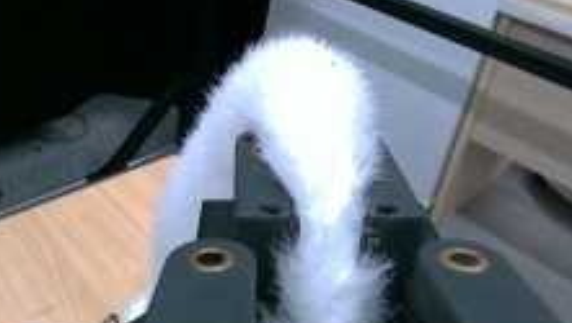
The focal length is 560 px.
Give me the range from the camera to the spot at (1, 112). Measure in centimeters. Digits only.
158.9
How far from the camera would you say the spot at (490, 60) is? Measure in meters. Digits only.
1.409
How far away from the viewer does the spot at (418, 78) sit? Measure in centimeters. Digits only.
153.8
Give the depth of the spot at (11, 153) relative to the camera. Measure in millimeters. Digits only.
1711
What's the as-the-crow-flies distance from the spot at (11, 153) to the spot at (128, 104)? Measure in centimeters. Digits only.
47.2
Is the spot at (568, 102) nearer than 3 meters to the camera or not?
yes
